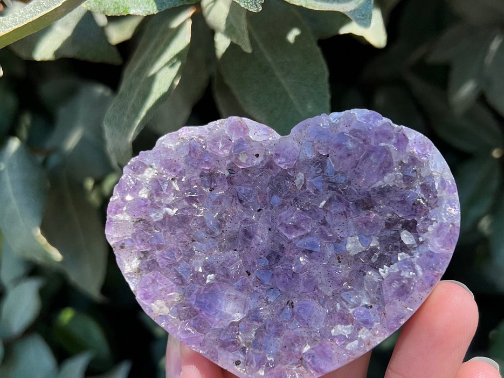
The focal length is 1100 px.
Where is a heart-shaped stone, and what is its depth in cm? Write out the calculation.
Pixel: (285, 240)
Edge pixels: (117, 256), (456, 221)
Size in pixels = sqrt((456 - 117)**2 + (256 - 221)**2) = 341 px
True size ~ 8.1 cm
Depth = focal length * true size / size in pixels = 1100 * 8.1 / 341 = 26.1 cm
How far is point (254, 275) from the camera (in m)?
0.263
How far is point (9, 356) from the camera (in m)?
0.336
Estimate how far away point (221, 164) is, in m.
0.262
